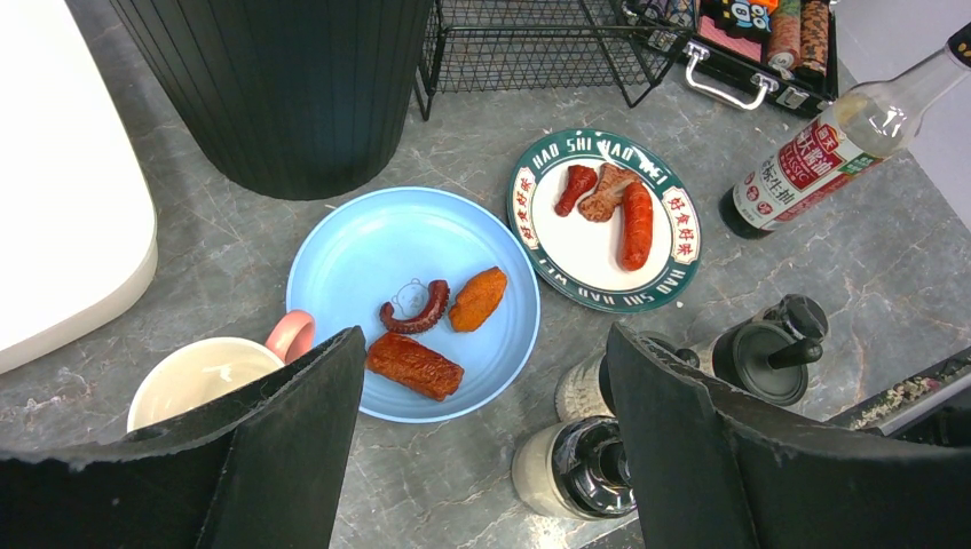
1. Before grasping the pink-handled mug at (220, 363), does the gripper need to go left?
yes
2. How far ahead of the fingertips, in the direction they point, is the green-rimmed plate at (571, 245)?
approximately 241 mm
3. Give the horizontal offset in the image from the fingertips to the pink handle.
left: 120 mm
4. If you want to line up with the blue plate at (409, 237), is it a left or a right move?
left
5. Tell me the sideways offset of the green-rimmed plate at (571, 245) relative to the end effector.
right: 77 mm
6. How far must you still advance to be level with the pink handle?
approximately 82 mm
